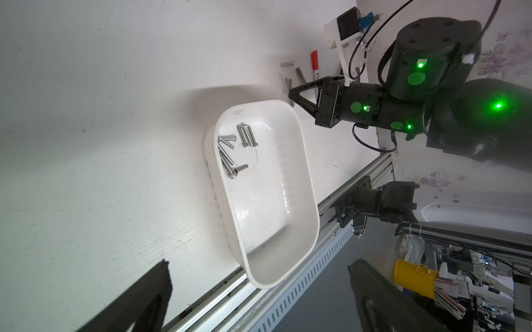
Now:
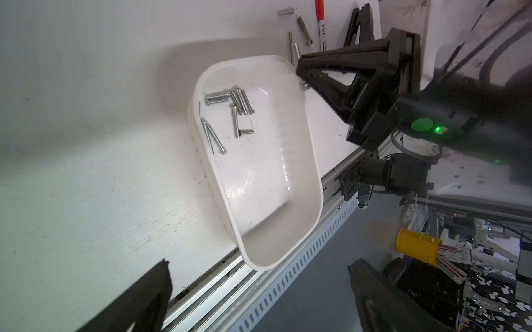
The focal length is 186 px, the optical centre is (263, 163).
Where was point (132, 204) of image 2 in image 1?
[152, 220]
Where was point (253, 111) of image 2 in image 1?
[256, 144]
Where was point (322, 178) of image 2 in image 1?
[319, 205]
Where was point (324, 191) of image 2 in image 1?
[320, 217]
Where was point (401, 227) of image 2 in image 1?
[397, 258]
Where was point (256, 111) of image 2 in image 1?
[260, 144]
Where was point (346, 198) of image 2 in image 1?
[341, 225]
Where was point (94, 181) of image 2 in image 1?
[123, 199]
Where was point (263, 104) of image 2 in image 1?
[266, 138]
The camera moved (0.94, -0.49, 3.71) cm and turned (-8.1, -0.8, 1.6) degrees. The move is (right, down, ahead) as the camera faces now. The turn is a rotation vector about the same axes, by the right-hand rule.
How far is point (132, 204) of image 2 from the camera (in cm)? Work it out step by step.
Same point in image 1: (152, 220)
Lens distortion: small
Without the rotation = (152, 220) rotated by (8.1, 0.8, -1.6) degrees = (160, 195)
Disparity in x = 160 − 132 = 28 px
Pixels from centre = 160 − 263 = -103 px
Depth = (focal length × move right − pixels from centre × move ahead) / disparity = (186 × 0.94 − (-103) × 3.71) / 28 = (174.84 − (-382.13)) / 28 = 556.97 / 28 = 19.9 cm
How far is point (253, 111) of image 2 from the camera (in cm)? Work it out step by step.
Same point in image 1: (256, 144)
Lens distortion: small
Without the rotation = (256, 144) rotated by (8.1, 0.8, -1.6) degrees = (258, 117)
Disparity in y = 117 − 111 = 6 px, too small to triangulate
Depth by eye ≈ 28.2 cm
